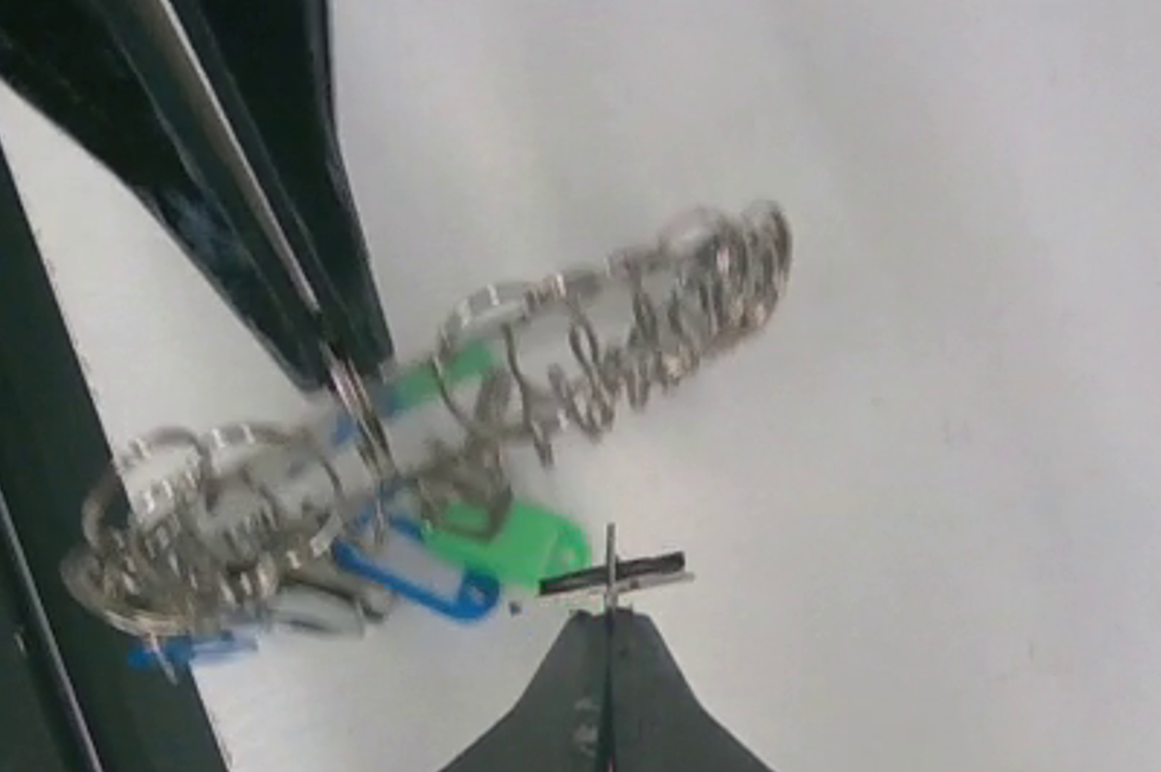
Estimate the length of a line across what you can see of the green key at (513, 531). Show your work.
Physical size ≈ 2.2 cm
Endpoints: (495, 577), (524, 504)
Size in the image = √((524 − 495)² + (577 − 504)²) = 79 px
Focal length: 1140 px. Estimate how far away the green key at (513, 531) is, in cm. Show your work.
Depth = focal length × physical size / size in the image = 1140 × 2.2 / 79 = 31.7 cm
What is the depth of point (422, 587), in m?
0.32
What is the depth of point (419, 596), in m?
0.32
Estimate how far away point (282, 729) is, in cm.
31.1
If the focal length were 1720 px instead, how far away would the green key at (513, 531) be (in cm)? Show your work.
Depth = focal length × physical size / size in the image = 1720 × 2.2 / 79 = 47.9 cm
